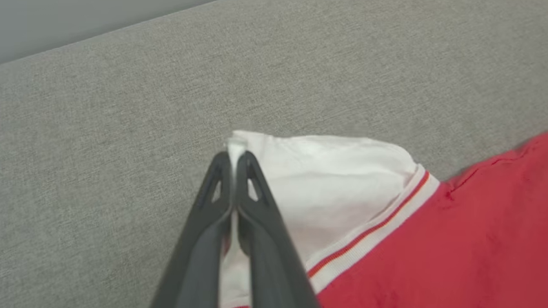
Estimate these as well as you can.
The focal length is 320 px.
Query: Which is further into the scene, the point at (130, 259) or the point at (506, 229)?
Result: The point at (506, 229), I'd say.
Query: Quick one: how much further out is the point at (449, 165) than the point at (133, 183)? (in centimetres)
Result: The point at (449, 165) is farther by 3.9 cm.
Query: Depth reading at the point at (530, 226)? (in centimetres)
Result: 19.7 cm from the camera.
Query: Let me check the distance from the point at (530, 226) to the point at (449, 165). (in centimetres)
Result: It comes to 5.2 cm.
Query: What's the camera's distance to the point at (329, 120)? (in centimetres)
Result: The point at (329, 120) sits about 21.9 cm away.
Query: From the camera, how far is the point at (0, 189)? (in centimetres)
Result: It's about 16.8 cm away.
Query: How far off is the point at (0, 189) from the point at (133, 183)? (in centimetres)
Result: It comes to 8.3 cm.
